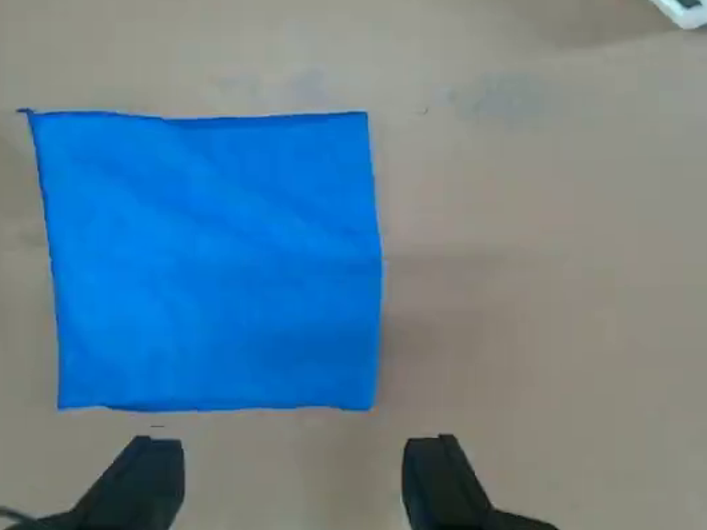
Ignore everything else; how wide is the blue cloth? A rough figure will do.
15 inches
